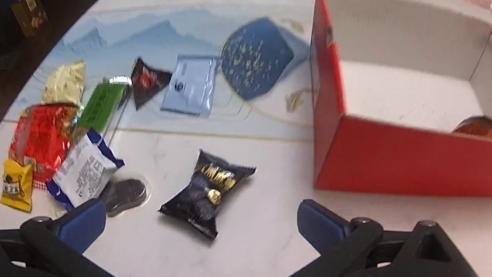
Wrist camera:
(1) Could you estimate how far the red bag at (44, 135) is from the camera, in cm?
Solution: 31.2 centimetres
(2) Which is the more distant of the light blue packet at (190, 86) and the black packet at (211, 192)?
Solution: the light blue packet
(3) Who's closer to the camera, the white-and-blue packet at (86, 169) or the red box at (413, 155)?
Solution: the red box
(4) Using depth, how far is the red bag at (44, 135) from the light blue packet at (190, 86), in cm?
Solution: 18.3 centimetres
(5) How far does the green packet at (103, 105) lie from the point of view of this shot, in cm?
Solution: 35.4 centimetres
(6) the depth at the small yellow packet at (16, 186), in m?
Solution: 0.286 metres
